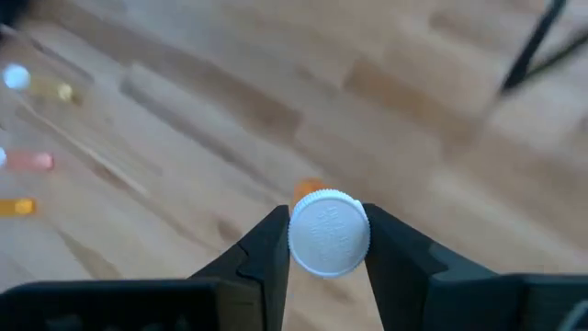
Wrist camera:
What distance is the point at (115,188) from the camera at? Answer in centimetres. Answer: Approximately 36.6cm
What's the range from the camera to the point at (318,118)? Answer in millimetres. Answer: Approximately 319mm
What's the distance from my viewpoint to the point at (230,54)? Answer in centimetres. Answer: Approximately 34.6cm
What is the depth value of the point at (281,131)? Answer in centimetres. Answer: Approximately 32.6cm
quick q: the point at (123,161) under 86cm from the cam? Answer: Yes
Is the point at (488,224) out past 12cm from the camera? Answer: Yes
